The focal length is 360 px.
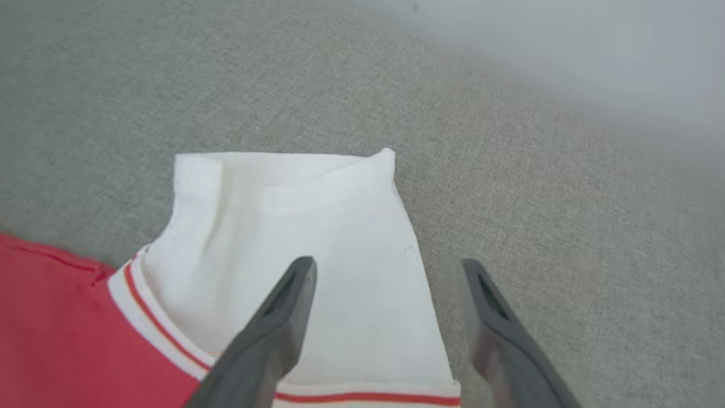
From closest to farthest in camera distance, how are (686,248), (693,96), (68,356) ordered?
1. (68,356)
2. (686,248)
3. (693,96)

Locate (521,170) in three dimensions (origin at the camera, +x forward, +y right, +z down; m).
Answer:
(0.214, 0.096, -0.020)

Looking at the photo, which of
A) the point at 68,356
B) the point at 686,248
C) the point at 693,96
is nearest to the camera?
the point at 68,356

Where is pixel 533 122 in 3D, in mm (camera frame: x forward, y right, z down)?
(234, 113, -54)

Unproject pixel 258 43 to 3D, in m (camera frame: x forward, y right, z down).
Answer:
(0.232, -0.065, -0.100)

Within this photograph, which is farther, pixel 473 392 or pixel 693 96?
pixel 693 96

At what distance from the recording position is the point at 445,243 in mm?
188

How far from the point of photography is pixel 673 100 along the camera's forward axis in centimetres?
34.3

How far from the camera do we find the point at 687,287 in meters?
0.198

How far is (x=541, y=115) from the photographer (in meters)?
0.238

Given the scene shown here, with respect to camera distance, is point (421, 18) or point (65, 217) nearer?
point (65, 217)

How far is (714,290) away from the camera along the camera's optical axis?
0.655 feet

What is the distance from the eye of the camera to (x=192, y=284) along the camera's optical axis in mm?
152

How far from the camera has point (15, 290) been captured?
0.160 meters

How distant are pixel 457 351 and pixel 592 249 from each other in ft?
0.336

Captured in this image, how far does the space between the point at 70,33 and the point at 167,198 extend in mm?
129

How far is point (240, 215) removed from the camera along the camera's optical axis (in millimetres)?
173

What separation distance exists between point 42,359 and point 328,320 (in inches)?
4.60

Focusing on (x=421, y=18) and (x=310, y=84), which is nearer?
(x=310, y=84)

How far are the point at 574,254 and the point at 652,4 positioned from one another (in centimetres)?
25.0

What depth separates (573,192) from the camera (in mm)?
214

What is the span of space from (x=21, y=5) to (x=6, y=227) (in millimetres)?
149

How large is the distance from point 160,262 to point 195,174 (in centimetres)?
4.2
